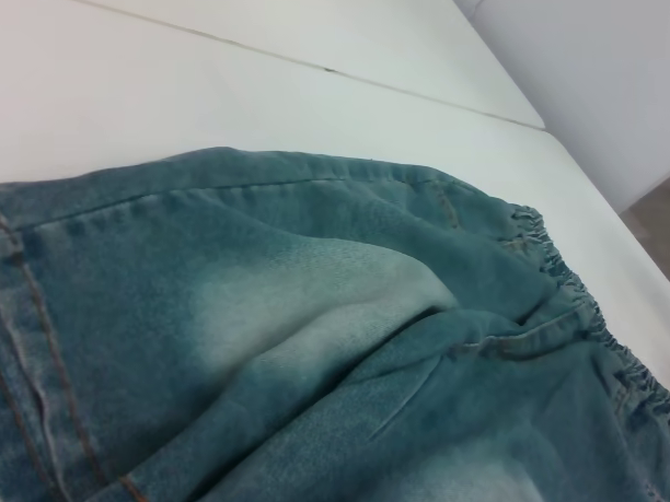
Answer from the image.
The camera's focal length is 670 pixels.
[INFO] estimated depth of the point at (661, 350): 660 millimetres
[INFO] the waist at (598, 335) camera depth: 547 millimetres
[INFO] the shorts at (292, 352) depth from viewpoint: 309 millimetres
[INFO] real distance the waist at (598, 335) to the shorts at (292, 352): 334 millimetres
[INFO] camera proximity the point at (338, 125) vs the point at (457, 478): the point at (457, 478)
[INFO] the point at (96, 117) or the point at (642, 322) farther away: the point at (642, 322)
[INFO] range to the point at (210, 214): 348 millimetres
